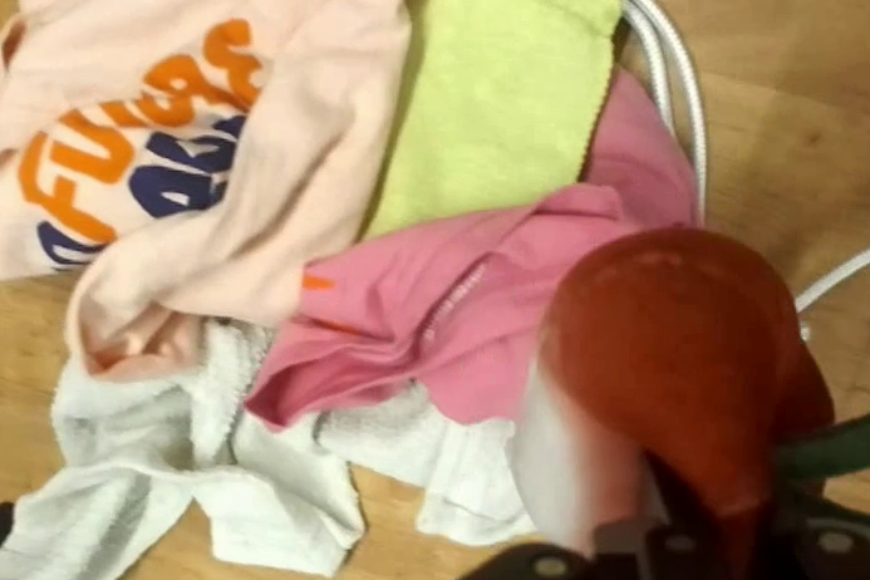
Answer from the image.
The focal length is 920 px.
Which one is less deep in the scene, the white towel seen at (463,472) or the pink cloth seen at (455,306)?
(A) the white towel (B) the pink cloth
(B) the pink cloth
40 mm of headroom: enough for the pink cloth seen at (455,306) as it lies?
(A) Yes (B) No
(B) No
